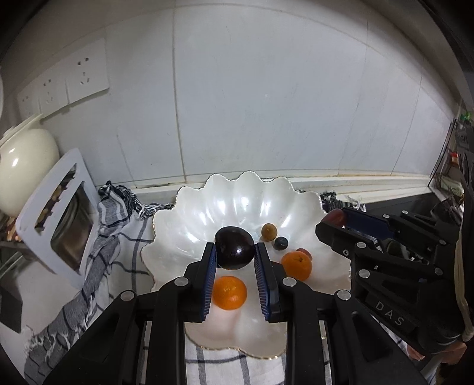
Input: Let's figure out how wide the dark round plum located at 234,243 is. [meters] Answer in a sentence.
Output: The dark round plum located at 234,243 measures 0.024 meters across.
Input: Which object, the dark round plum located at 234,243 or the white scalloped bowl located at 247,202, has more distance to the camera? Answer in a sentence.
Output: Of the dark round plum located at 234,243 and the white scalloped bowl located at 247,202, the one farther from the camera is the white scalloped bowl.
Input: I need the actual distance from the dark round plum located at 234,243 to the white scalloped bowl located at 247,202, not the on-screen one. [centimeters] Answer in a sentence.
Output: A string stretched from the dark round plum located at 234,243 to the white scalloped bowl located at 247,202 would measure 21.7 centimeters.
